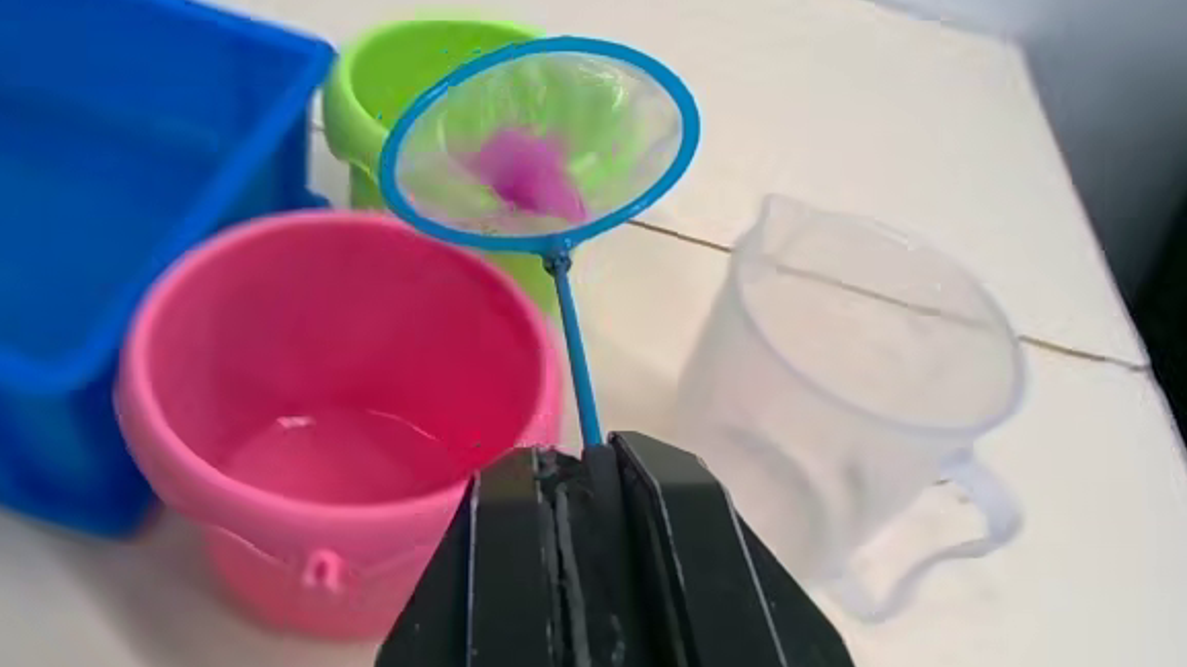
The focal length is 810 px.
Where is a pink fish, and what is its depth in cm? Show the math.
Location: (522, 167)
Edges: (475, 160), (572, 183)
Span in pixels = √((572 - 475)² + (183 - 160)²) = 100 px
Physical span ≈ 2.6 cm
Depth = focal length · physical span / span in pixels = 810 · 2.6 / 100 = 21.1 cm
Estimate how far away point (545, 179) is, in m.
0.201
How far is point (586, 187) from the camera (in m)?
0.196
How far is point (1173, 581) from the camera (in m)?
0.314
